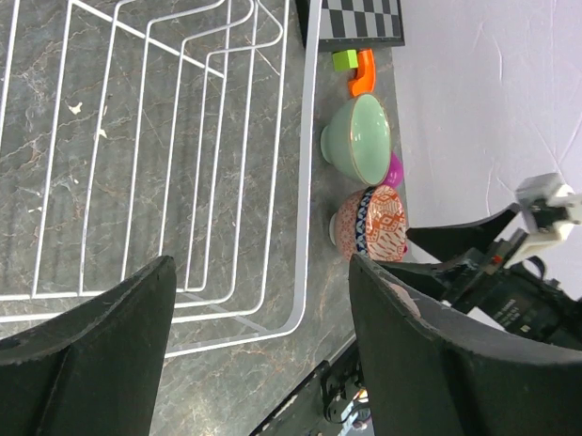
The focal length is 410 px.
Quick sanity check: is the patterned bowl at (369, 220) closer than 600 mm to the end effector tips?
Yep

Do we move right or left to line up with the pale green bowl at (349, 139)?
right

Give me the range from the camera to the pale green bowl at (349, 139). Measure in mm. No need to be exact. Digits only.
475

